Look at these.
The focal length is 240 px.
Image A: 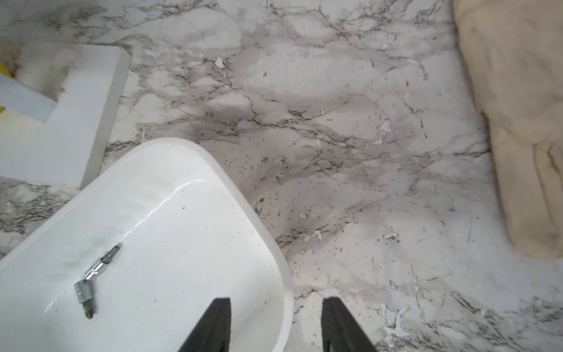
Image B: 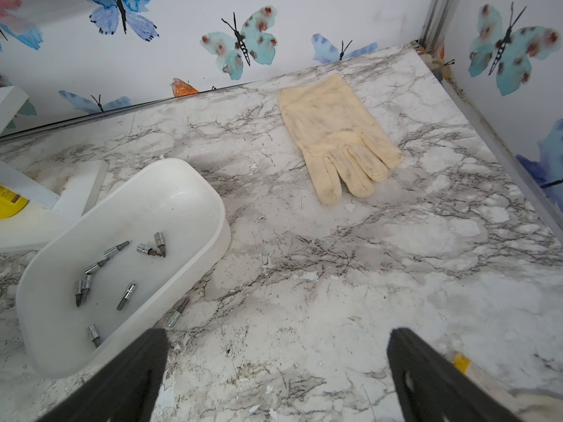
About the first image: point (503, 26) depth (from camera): 22.2 cm
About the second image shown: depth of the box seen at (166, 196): 37.0 cm
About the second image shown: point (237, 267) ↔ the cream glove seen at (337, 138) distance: 23.8 cm
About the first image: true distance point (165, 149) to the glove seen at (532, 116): 29.3 cm
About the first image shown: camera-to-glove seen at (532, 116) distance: 20.3 cm
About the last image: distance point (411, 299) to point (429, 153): 20.4 cm
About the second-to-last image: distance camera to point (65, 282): 21.2 cm
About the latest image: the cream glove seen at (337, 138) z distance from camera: 37.7 cm
